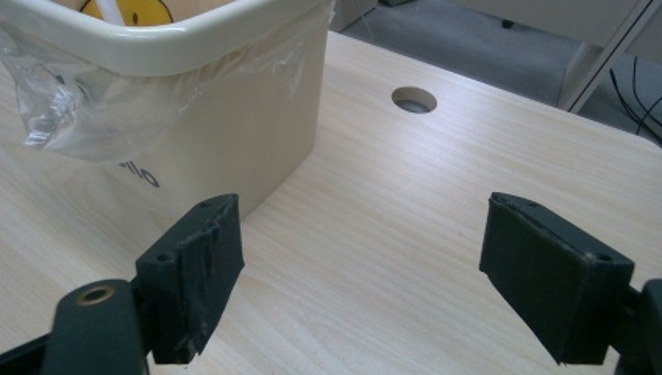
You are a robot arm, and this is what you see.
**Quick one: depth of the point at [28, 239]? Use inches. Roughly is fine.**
9

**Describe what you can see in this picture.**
A cream plastic bin with a clear liner stands on a light wood-grain tabletop with a round hole in it, with two dark gripper fingers in the foreground.

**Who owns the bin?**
The photo doesn't show who owns it.

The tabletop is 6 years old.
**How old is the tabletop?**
6 years old

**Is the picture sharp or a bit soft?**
A bit soft and grainy

